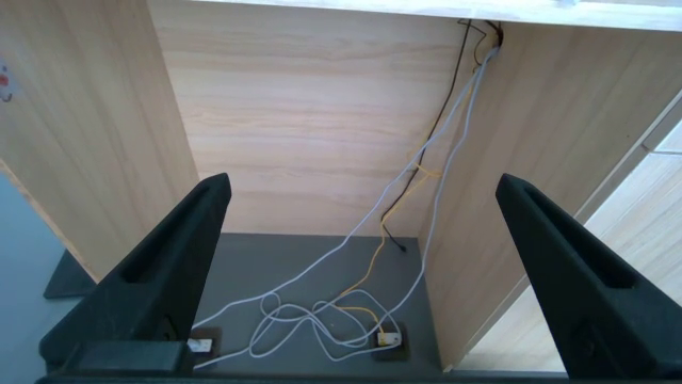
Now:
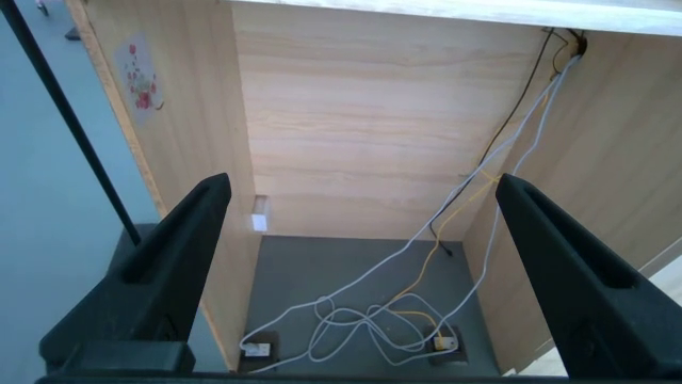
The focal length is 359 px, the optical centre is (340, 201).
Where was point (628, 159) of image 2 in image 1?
[532, 149]
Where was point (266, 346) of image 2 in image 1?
[208, 341]
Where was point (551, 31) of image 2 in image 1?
[469, 23]
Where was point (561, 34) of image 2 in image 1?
[478, 26]
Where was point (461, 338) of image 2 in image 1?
[406, 334]
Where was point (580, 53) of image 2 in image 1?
[498, 45]
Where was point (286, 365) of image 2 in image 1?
[225, 360]
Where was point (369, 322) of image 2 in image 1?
[313, 318]
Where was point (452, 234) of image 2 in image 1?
[404, 230]
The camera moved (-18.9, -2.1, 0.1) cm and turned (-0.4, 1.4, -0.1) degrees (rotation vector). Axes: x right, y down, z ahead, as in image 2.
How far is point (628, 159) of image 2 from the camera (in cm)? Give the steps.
Same point in image 1: (532, 149)
Lens distortion: small
Corrected for the turn = (532, 149) rotated by (0.4, -1.4, 0.1) degrees = (521, 147)
Shift in x = 521 - 628 = -107 px
Pixels from centre = 521 - 340 = 181 px
Depth = (focal length * move right - pixels from centre * move ahead) / shift = (359 * (-18.9) - 181 * 0.1) / (-107) = (-6785.1 - 18.1) / (-107) = -6803.2 / (-107) = 63.6 cm
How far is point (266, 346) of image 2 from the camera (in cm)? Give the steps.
Same point in image 1: (208, 341)
Lens distortion: small
Corrected for the turn = (208, 341) rotated by (0.4, -1.4, 0.1) degrees = (198, 339)
Shift in x = 198 - 266 = -68 px
Pixels from centre = 198 - 340 = -142 px
Depth = (focal length * move right - pixels from centre * move ahead) / shift = (359 * (-18.9) - (-142) * 0.1) / (-68) = (-6785.1 - (-14.2)) / (-68) = -6770.9 / (-68) = 99.6 cm
